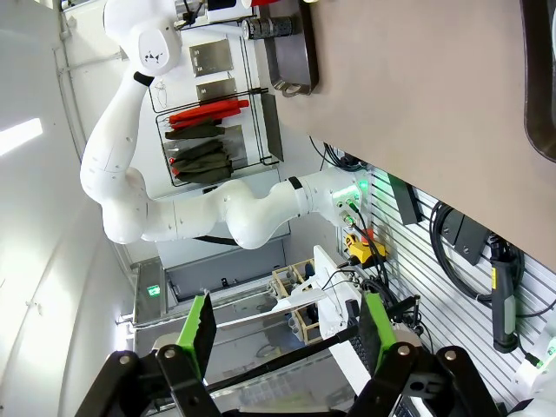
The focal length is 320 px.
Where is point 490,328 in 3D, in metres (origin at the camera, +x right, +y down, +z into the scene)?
(0.415, 0.226, 0.504)

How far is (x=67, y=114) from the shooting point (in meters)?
2.974

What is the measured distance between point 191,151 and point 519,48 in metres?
4.139

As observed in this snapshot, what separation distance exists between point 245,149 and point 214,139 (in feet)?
1.614

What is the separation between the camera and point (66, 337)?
1823mm

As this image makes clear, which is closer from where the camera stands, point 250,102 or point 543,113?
point 543,113

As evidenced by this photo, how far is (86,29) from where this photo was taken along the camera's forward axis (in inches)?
113.93

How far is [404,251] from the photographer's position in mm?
764

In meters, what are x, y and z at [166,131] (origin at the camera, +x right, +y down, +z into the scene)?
(-1.511, -1.094, 3.827)

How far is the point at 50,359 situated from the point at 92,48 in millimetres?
3477

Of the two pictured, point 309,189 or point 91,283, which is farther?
point 91,283

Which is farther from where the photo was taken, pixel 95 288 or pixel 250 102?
pixel 250 102

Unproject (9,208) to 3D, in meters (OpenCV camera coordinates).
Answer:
(-1.863, -0.051, 1.569)

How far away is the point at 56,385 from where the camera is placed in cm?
143.7

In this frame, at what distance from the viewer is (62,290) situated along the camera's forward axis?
2.033m

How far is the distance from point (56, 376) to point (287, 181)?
1959 millimetres

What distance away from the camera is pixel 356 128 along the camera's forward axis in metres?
0.564

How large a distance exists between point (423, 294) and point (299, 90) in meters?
0.580

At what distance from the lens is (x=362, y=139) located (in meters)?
0.554

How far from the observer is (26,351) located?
1.285m

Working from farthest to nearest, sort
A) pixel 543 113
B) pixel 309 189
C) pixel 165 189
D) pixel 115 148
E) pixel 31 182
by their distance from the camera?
pixel 165 189 > pixel 31 182 > pixel 309 189 > pixel 115 148 > pixel 543 113

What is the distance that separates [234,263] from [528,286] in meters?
4.732

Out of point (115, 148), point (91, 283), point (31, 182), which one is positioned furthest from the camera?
point (91, 283)
